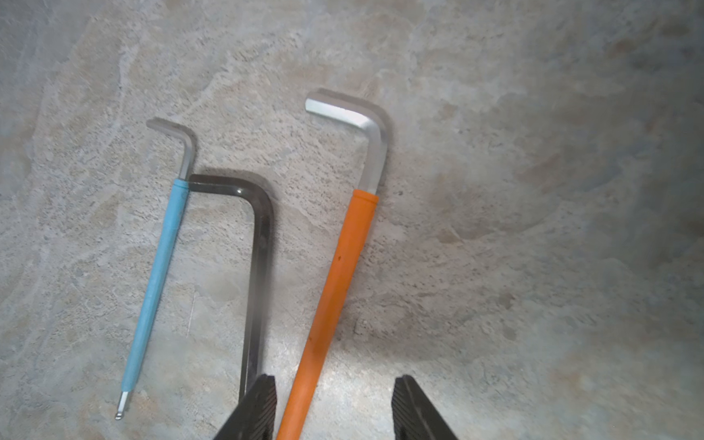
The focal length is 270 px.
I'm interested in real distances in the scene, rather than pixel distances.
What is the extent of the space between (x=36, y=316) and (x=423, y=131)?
0.782 feet

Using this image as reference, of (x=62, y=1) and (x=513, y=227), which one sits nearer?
(x=513, y=227)

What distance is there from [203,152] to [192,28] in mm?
58

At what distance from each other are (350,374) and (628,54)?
169 mm

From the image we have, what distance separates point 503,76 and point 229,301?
15.9cm

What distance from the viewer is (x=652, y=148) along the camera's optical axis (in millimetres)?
115

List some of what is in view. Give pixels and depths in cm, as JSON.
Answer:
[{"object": "black key", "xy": [260, 269], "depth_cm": 12.9}, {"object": "orange hex key", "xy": [341, 269], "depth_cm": 12.1}]

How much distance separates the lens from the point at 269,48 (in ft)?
0.430

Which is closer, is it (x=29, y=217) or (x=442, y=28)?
(x=442, y=28)

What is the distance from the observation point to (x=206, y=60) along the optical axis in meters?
0.135

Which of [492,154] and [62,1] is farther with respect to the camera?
[62,1]

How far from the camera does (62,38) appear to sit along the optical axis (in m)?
0.144

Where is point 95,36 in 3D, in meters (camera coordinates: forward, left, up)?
(0.142, 0.140, 0.093)

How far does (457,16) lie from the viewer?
12.2 centimetres

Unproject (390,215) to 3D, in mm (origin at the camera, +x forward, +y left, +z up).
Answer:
(126, -17, 2)

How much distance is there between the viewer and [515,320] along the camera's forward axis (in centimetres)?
12.1

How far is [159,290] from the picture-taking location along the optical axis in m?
0.137

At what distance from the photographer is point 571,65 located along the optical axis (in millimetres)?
118
